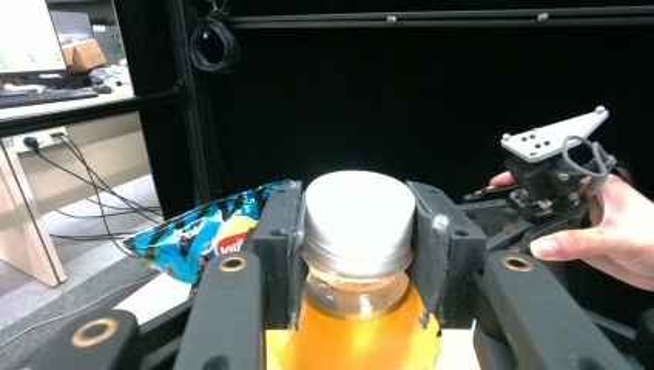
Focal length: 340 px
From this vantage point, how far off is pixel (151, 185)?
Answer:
75.0in
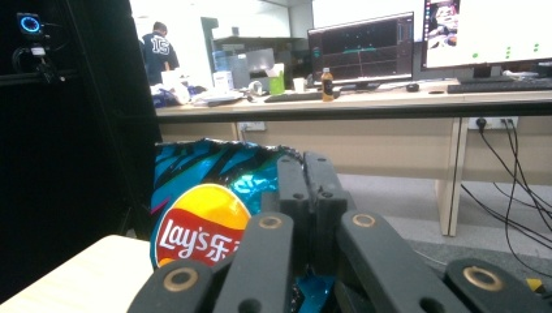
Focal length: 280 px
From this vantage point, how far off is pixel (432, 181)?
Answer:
80.8in
